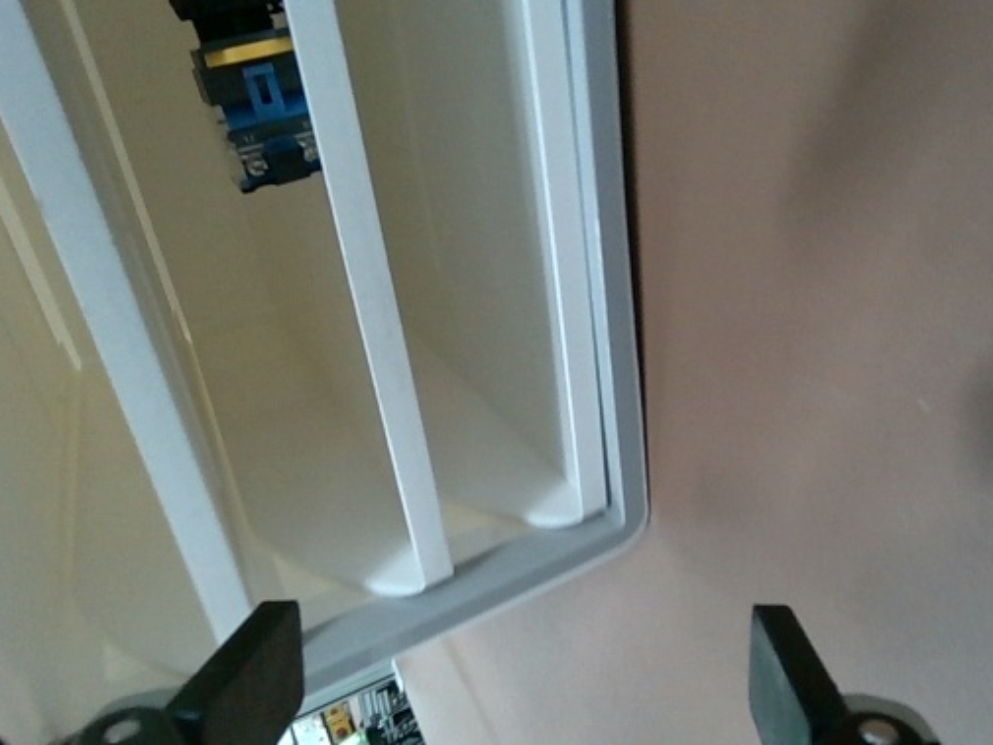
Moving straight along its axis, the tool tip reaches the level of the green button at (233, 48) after 4.4 centimeters.
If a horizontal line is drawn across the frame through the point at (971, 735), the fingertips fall above it.
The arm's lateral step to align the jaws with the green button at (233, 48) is 7.8 centimeters left.
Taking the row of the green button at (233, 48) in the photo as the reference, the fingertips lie below it.
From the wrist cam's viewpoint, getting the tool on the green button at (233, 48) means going up.
